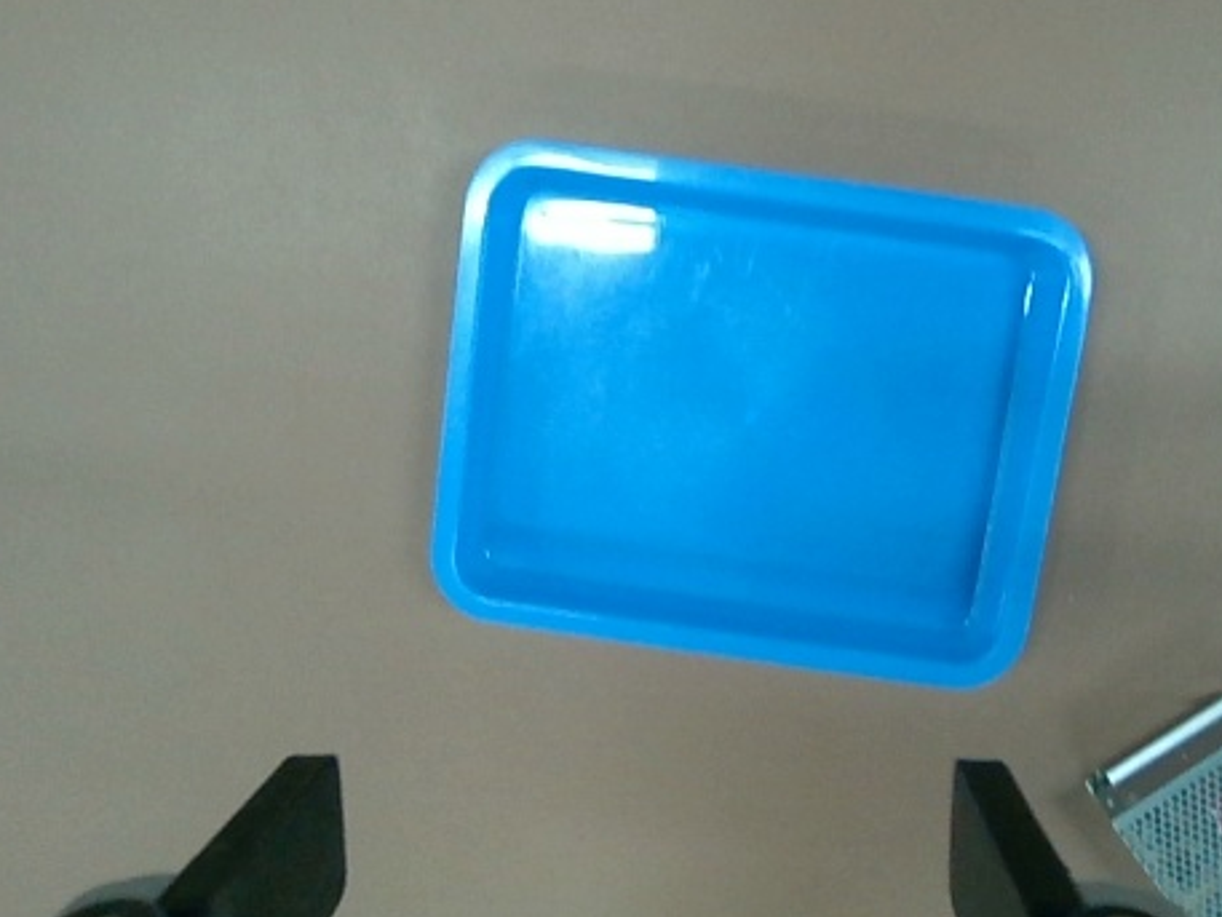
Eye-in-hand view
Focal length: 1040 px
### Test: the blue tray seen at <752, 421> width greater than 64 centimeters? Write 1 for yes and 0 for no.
0

